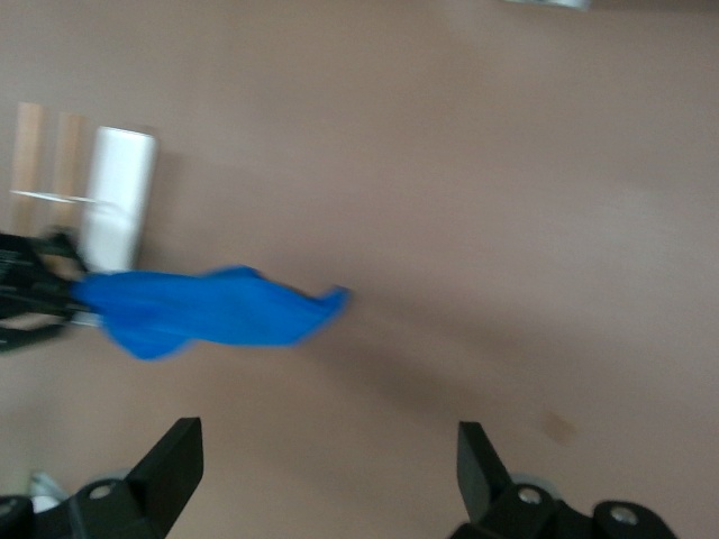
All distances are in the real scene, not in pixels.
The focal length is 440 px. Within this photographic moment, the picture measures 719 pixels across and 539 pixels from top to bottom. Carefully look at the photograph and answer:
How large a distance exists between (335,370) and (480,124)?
13.30 inches

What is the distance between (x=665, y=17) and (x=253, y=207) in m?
0.50

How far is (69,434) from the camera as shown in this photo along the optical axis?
29.79 inches

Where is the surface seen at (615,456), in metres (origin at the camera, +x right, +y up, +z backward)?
(0.250, -0.183, -0.426)

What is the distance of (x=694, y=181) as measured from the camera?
1.319 ft

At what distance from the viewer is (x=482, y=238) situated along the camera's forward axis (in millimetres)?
477

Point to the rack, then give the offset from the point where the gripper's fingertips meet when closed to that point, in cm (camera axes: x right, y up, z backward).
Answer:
[114, 198], offset (-39.3, 17.9, -53.8)

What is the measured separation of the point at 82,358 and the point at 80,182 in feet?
1.00

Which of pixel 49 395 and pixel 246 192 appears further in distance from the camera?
pixel 49 395

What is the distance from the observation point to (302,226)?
568 mm

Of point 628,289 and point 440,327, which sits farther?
point 440,327

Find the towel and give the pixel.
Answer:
(208, 309)

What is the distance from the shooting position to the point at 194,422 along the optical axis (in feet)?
0.47

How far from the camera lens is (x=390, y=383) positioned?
51.8 centimetres

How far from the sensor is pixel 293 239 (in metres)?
0.57

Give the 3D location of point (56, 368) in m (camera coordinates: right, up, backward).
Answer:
(-0.548, -0.175, -0.771)

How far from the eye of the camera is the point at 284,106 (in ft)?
1.91

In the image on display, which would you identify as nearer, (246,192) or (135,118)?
(246,192)

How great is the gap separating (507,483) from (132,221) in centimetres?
71.2
